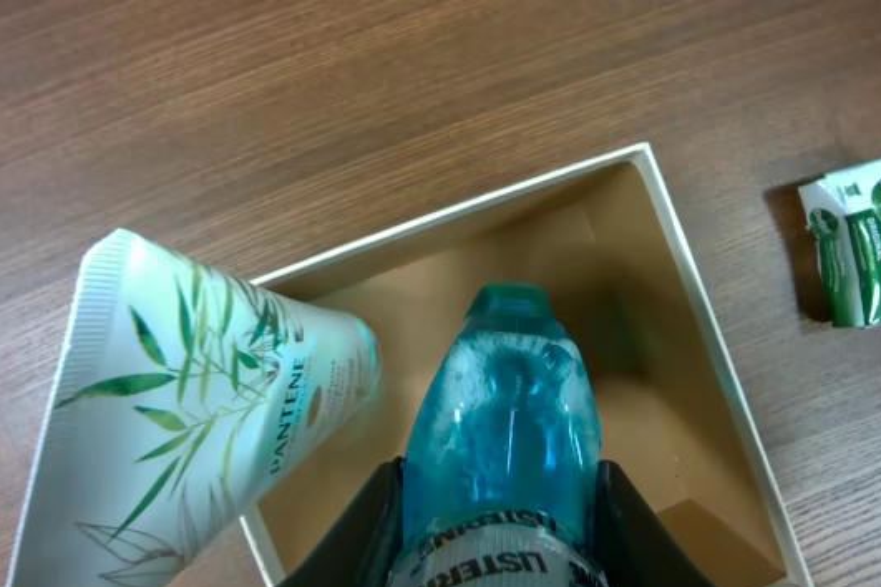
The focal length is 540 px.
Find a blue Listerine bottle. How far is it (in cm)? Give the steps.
Position in the image: (500, 466)
Endpoints: (411, 441), (600, 439)
Span in the image = √((600 − 411)² + (441 − 439)²) = 189 px
Actual span ≈ 3.2 cm
Distance from the camera = focal length × actual span / span in the image = 540 × 3.2 / 189 = 9.1 cm
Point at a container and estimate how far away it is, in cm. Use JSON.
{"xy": [574, 232], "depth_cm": 29.9}
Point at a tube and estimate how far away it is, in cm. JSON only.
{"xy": [216, 372], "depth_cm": 11.2}
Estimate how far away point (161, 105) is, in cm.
28.4
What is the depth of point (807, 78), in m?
0.313
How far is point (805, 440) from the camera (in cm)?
31.1
